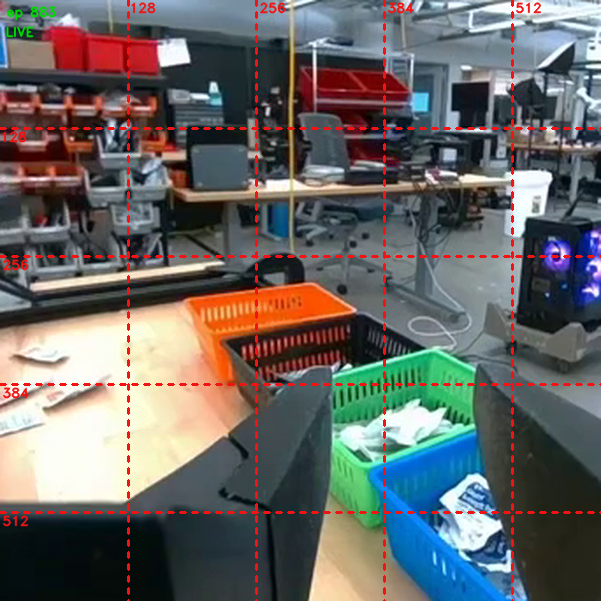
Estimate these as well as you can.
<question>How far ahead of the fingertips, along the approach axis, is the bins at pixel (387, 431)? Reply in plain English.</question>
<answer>Approximately 24.2 centimeters.</answer>
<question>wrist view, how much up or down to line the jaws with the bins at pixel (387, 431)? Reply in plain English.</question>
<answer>Jog 17.6 centimeters down.</answer>
